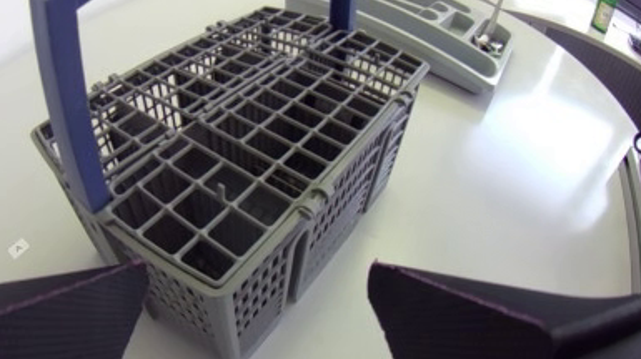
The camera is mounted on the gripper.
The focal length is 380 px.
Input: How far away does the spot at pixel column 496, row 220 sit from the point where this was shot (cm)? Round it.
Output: Maybe 32 centimeters.
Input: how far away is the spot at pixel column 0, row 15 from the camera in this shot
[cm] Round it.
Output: About 39 centimeters from the camera.
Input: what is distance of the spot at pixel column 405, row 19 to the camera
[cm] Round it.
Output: Close to 53 centimeters.
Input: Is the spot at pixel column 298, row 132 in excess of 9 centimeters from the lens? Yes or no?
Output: Yes.
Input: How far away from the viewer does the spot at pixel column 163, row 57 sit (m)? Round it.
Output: The depth is 0.22 meters.
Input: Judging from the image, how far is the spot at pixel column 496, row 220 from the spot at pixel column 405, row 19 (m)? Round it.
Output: ~0.35 meters
